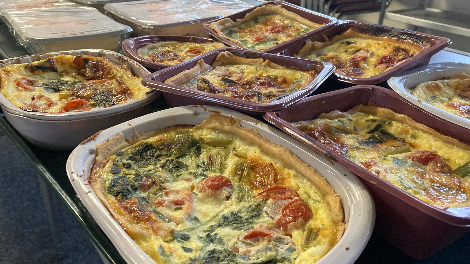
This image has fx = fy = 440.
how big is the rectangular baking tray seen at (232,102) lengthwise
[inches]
Roughly 7.8 in
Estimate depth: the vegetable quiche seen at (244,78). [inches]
Roughly 20.2 in
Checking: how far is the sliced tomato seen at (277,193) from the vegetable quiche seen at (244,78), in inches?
Roughly 7.3 in
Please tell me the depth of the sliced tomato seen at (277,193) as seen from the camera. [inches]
Roughly 14.6 in
